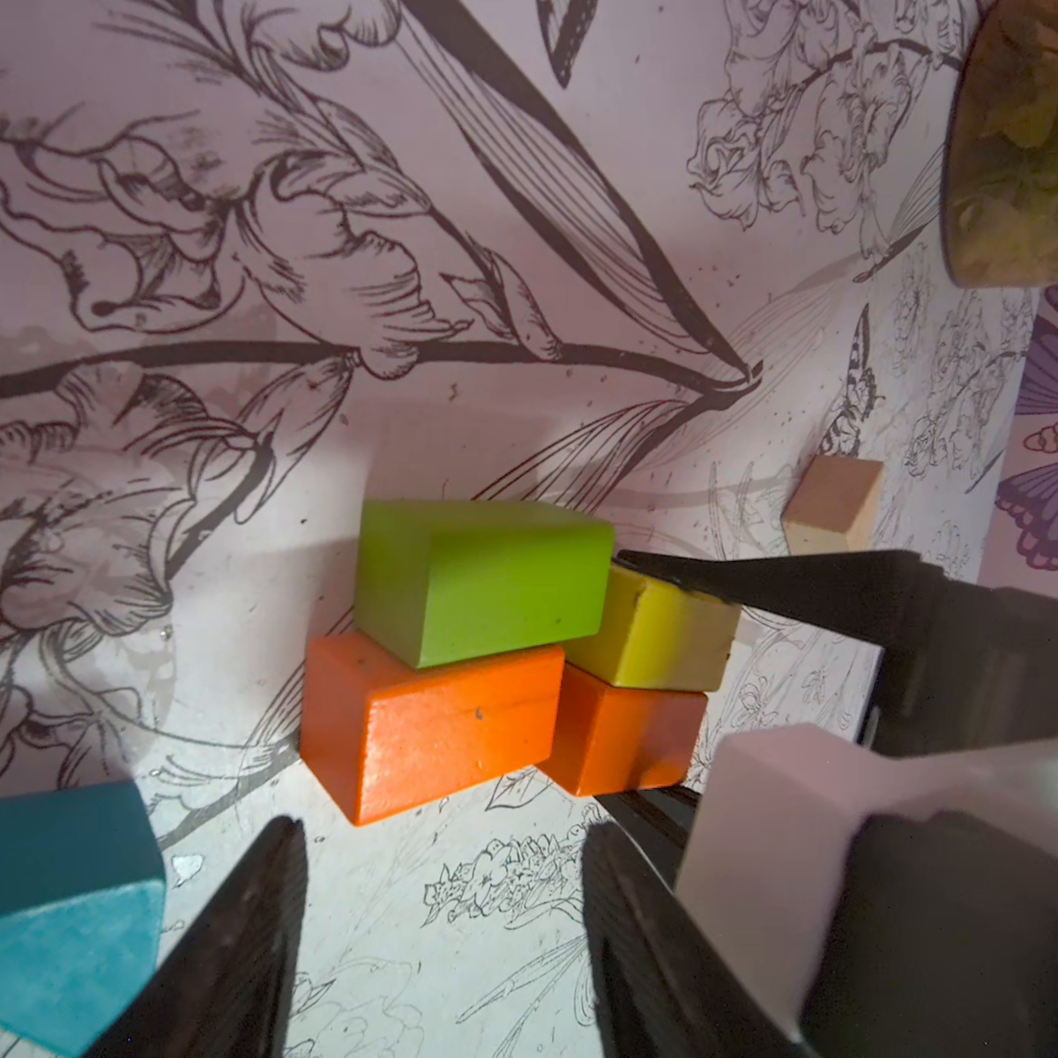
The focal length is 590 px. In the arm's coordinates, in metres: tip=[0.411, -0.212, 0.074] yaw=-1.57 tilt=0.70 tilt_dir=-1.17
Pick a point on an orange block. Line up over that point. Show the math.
Orange block: pixel (436, 724)
Spot straight below the gripper: (335, 740)
Offset right in the picture ≈ 0.021 m
Offset up in the picture ≈ -0.001 m
Picture right, in the arm's axes = (cos(yaw), sin(yaw)) = (cos(-1.57), sin(-1.57)) = (0.001, -1.000)
Picture up, in the arm's axes = (-sin(yaw), cos(yaw)) = (1.000, 0.001)
Move = offset right × picture right + offset up × picture up = 0.021 × (0.001, -1.000) + (-0.001) × (1.000, 0.001) = (-0.001, -0.021) m
Target = tip + move = (0.411, -0.212) + (-0.001, -0.021) = (0.410, -0.233) m
Distance to move = √((-0.001)² + (-0.021)²) = 0.021 m
Lined up to begin with (within 0.02 m)? 0.021 ≥ 0.02, so no
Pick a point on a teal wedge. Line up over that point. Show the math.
Teal wedge: pixel (7, 906)
Spot straight below the gripper: (335, 740)
Offset right in the picture ≈ -0.057 m
Offset up in the picture ≈ -0.002 m
Picture right, in the arm's axes = (cos(yaw), sin(yaw)) = (cos(-1.57), sin(-1.57)) = (0.001, -1.000)
Picture up, in the arm's axes = (-sin(yaw), cos(yaw)) = (1.000, 0.001)
Move = offset right × picture right + offset up × picture up = -0.057 × (0.001, -1.000) + (-0.002) × (1.000, 0.001) = (-0.002, 0.057) m
Target = tip + move = (0.411, -0.212) + (-0.002, 0.057) = (0.409, -0.155) m
Distance to move = √((-0.002)² + 0.057²) = 0.057 m
Lined up to begin with (within 0.02 m)? 0.057 ≥ 0.02, so no
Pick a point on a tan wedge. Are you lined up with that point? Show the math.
Tan wedge: pixel (831, 503)
Spot straight below the gripper: (335, 740)
Offset right in the picture ≈ 0.253 m
Offset up in the picture ≈ 0.017 m
Picture right, in the arm's axes = (cos(yaw), sin(yaw)) = (cos(-1.57), sin(-1.57)) = (0.001, -1.000)
Picture up, in the arm's axes = (-sin(yaw), cos(yaw)) = (1.000, 0.001)
Move = offset right × picture right + offset up × picture up = 0.253 × (0.001, -1.000) + 0.017 × (1.000, 0.001) = (0.017, -0.253) m
Target = tip + move = (0.411, -0.212) + (0.017, -0.253) = (0.428, -0.465) m
Distance to move = √(0.017² + (-0.253)²) = 0.254 m
Lined up (within 0.02 m)? 0.254 ≥ 0.02, so no
